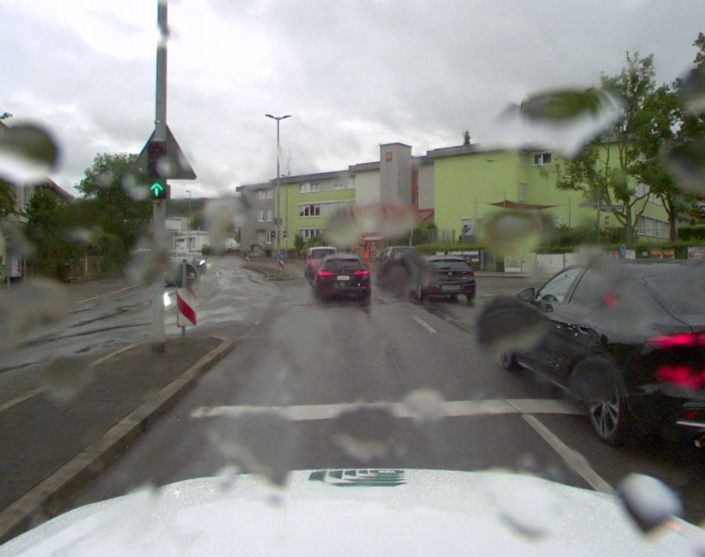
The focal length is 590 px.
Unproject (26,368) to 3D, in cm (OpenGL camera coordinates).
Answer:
(-459, -123, -828)

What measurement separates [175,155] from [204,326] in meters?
2.71

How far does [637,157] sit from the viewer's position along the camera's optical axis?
4336 cm

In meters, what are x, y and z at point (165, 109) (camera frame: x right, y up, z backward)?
(-2.73, 2.44, -8.37)

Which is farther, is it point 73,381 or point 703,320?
point 73,381

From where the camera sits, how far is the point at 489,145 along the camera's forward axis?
53.9m

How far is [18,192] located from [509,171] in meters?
39.5

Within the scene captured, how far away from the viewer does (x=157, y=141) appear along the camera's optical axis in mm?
8033

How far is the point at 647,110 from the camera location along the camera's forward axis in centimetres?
3684

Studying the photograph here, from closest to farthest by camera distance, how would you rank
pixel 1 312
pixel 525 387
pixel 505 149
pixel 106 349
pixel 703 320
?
pixel 703 320 → pixel 525 387 → pixel 106 349 → pixel 1 312 → pixel 505 149

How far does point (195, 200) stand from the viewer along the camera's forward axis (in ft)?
31.0

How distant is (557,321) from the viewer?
579 cm

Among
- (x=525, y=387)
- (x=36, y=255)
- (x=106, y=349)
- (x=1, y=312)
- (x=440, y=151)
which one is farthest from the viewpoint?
(x=440, y=151)

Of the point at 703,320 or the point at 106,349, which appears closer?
the point at 703,320

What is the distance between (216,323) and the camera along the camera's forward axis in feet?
31.1

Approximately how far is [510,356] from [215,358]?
4688 millimetres

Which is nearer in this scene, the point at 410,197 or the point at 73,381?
the point at 73,381

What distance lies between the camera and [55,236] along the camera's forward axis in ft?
95.8

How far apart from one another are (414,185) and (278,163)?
26.5 meters

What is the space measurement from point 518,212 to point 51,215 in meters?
38.9

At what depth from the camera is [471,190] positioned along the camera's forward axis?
55.9m

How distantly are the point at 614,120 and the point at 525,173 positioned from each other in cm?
2157

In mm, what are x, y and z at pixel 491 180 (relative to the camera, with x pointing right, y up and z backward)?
(12960, 9147, -54751)
